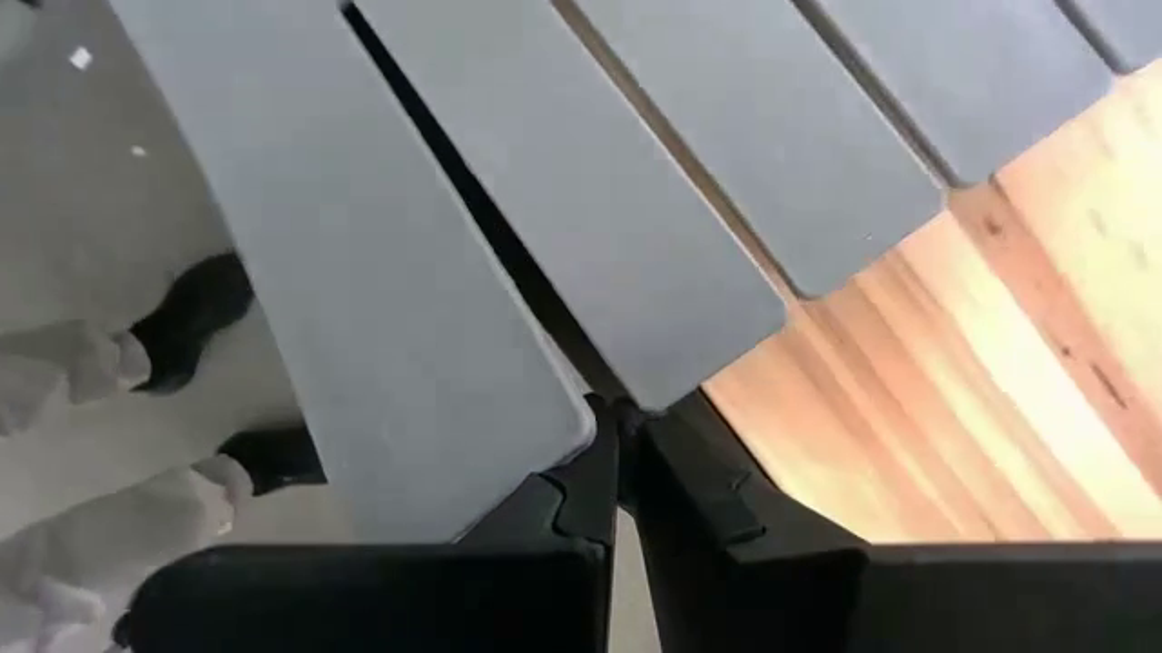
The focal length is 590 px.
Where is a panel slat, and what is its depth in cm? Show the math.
Position in the image: (445, 410)
Edges: (255, 285), (445, 179)
Apparent size = √((445 - 255)² + (285 - 179)²) = 218 px
Actual size ≈ 4.2 cm
Distance from the camera = focal length × actual size / apparent size = 590 × 4.2 / 218 = 11.4 cm
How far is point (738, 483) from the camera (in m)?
0.071
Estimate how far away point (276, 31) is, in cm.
11.1
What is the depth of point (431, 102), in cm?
11.0
